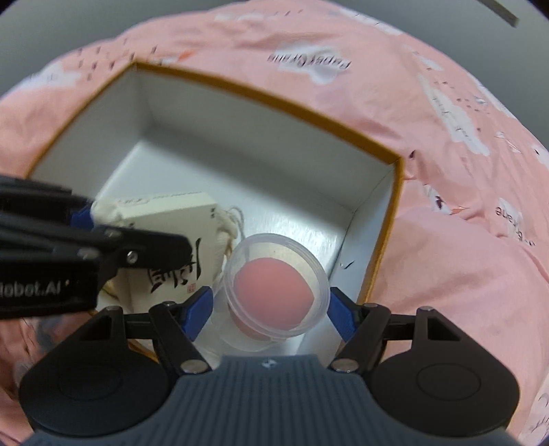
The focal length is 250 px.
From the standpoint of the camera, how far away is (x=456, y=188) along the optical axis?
32.0cm

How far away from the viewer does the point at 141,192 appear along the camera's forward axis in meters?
0.28

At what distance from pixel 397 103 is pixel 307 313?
0.41m

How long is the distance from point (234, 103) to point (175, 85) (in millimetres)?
71

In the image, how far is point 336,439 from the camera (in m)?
0.03

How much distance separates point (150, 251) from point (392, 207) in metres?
0.16

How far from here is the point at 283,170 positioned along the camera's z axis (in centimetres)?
28.7

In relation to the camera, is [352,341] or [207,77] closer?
[352,341]

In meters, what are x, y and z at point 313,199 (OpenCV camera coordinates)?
(0.050, -0.037, 0.293)

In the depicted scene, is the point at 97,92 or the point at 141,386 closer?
the point at 141,386

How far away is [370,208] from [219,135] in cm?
18.3

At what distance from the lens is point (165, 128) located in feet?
1.01

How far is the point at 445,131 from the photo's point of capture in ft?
1.24

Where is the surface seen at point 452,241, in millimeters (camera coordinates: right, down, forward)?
(180, 10, 208)

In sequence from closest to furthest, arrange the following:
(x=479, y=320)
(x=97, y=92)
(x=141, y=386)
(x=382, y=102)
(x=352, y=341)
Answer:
1. (x=141, y=386)
2. (x=352, y=341)
3. (x=479, y=320)
4. (x=97, y=92)
5. (x=382, y=102)

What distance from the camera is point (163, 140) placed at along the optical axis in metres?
0.30

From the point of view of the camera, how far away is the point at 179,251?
12.2cm

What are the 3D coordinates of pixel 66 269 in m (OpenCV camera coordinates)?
(-0.066, 0.012, 0.063)

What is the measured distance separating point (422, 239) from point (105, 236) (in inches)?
9.76

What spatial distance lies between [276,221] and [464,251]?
8.00 inches

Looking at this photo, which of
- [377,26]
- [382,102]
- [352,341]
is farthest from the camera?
[377,26]

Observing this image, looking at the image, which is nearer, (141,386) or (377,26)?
(141,386)

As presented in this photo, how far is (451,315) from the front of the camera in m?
0.17
